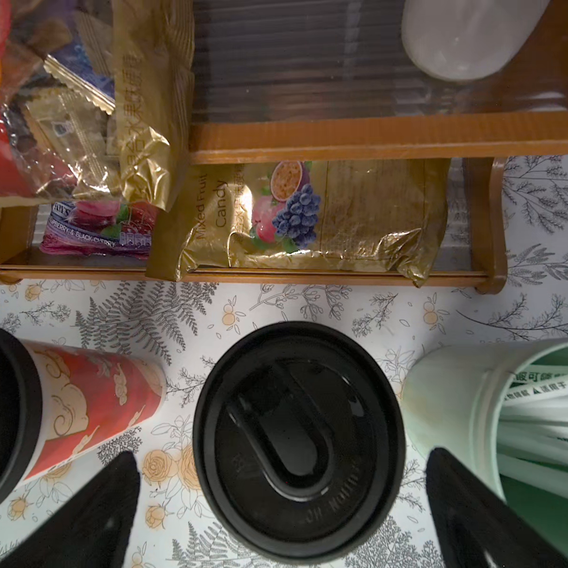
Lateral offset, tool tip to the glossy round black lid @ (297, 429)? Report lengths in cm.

Right by 0.7 cm.

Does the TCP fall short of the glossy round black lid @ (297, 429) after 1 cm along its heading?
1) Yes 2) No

1) Yes

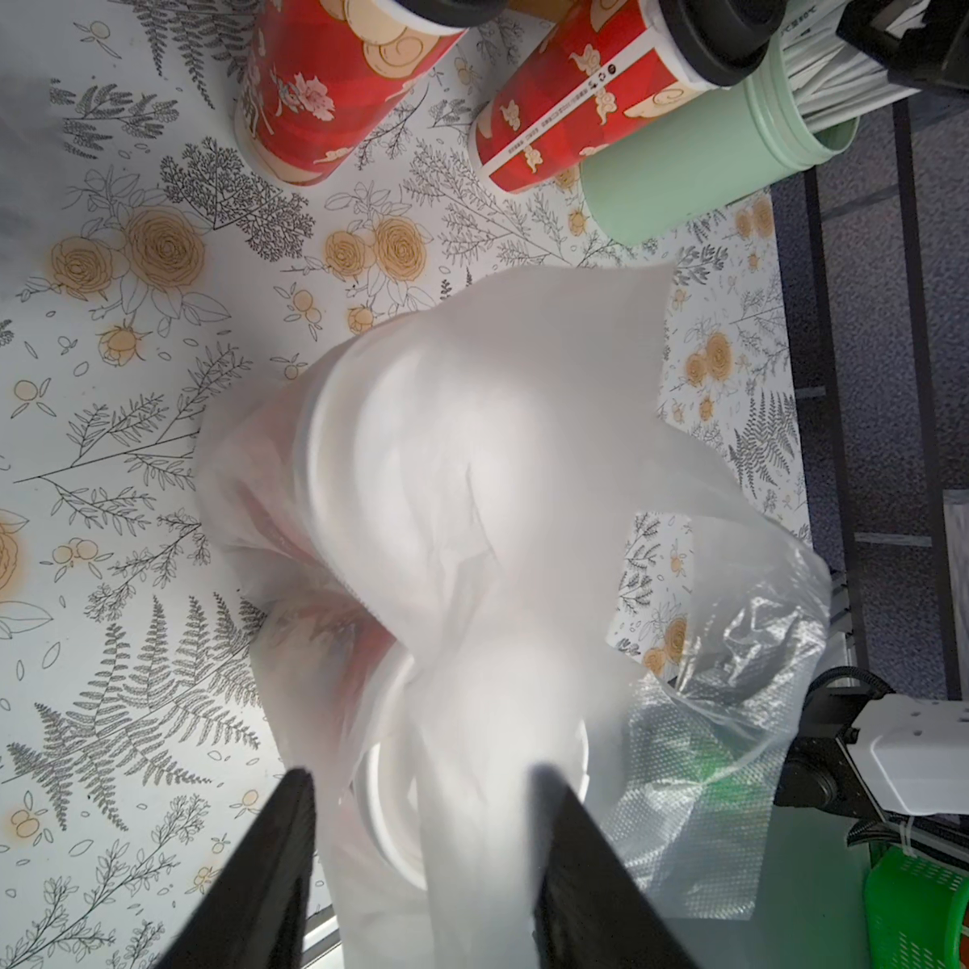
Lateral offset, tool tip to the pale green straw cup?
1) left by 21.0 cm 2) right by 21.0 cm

2) right by 21.0 cm

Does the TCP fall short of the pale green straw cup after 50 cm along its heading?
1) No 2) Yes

1) No

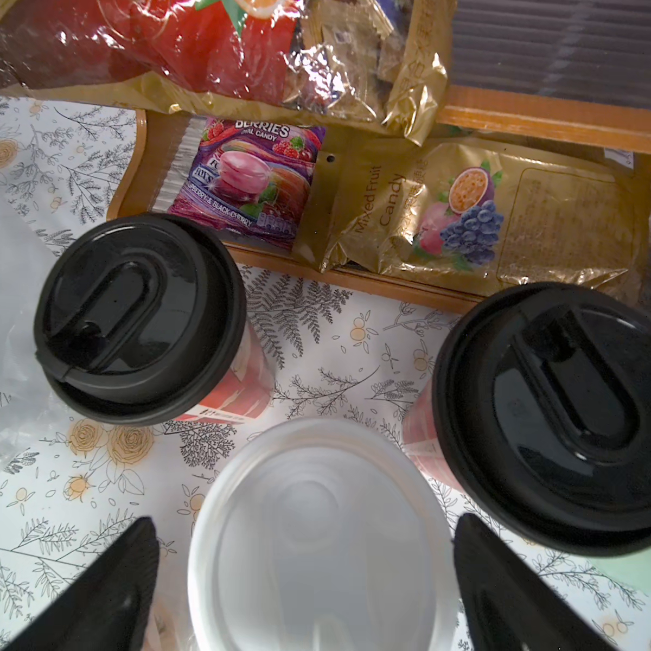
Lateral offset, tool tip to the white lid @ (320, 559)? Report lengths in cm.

Right by 0.5 cm.

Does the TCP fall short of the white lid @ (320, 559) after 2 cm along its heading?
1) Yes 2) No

2) No

